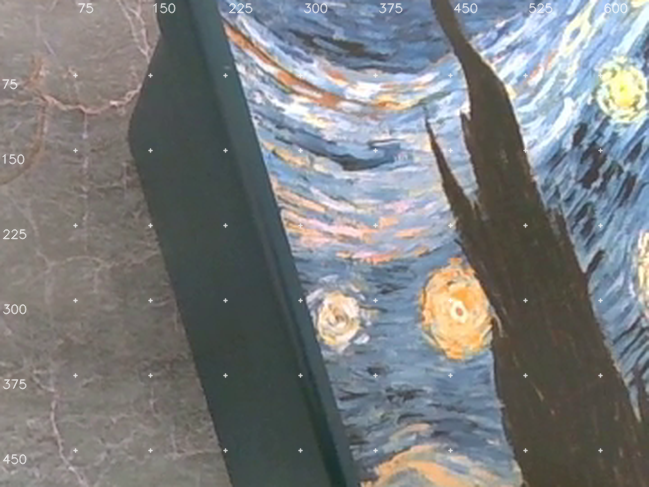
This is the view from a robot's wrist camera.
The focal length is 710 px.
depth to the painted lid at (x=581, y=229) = 9.5 centimeters
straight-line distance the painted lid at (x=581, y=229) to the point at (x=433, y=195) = 2.2 centimeters
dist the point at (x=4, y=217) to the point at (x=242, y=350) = 6.5 centimeters
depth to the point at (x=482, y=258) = 8.8 centimeters
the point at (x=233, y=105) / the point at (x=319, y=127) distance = 1.0 centimeters
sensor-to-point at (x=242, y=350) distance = 10.4 centimeters
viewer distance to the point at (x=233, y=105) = 8.0 centimeters
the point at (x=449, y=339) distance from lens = 8.4 centimeters
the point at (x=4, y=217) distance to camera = 13.8 centimeters
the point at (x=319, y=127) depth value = 8.2 centimeters
